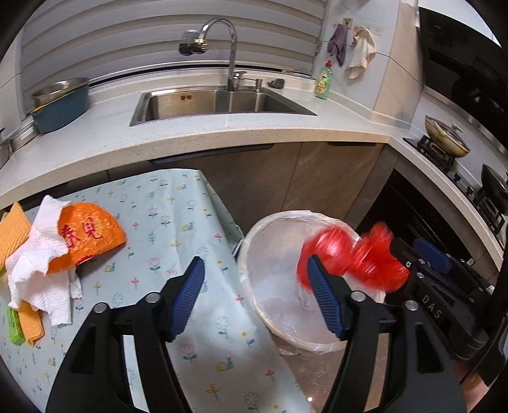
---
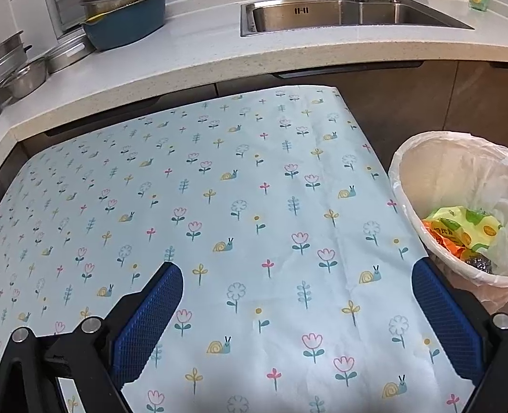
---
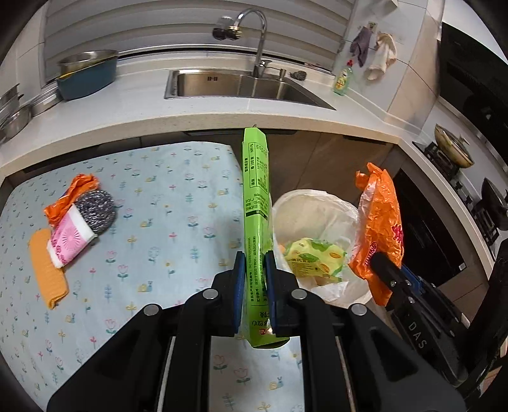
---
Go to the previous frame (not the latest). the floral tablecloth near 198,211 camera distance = 31.6 centimetres
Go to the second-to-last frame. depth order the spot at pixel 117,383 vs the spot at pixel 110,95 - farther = the spot at pixel 110,95
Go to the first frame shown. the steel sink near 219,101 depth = 77.0 centimetres
